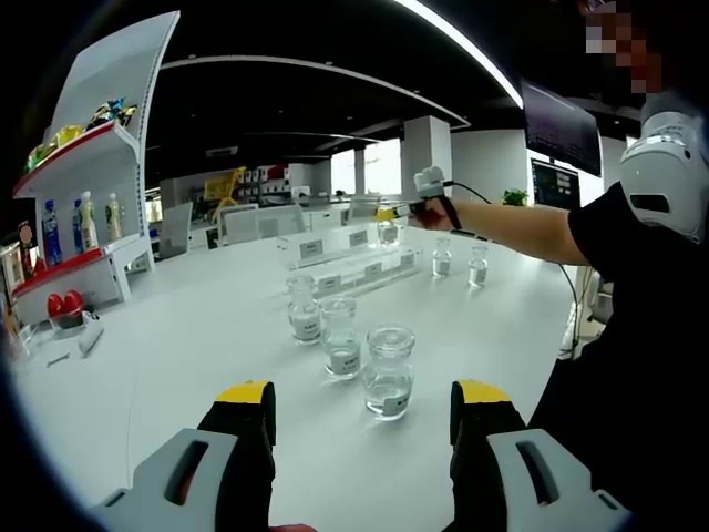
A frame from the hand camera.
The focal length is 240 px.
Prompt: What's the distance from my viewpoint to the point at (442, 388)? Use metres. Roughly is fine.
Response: Seen from the camera, the point at (442, 388) lies at a depth of 0.23 metres.

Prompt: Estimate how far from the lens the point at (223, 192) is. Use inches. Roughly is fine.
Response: The distance from the camera to the point at (223, 192) is 86 inches.

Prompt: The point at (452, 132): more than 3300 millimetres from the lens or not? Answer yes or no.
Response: yes

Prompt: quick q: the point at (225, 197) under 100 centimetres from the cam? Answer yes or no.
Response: no

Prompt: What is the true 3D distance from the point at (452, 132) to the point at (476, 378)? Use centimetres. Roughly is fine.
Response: Measured in 3D, the distance from the point at (452, 132) to the point at (476, 378) is 590 centimetres.

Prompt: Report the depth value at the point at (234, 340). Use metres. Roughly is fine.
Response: The point at (234, 340) has a depth from the camera of 0.31 metres.

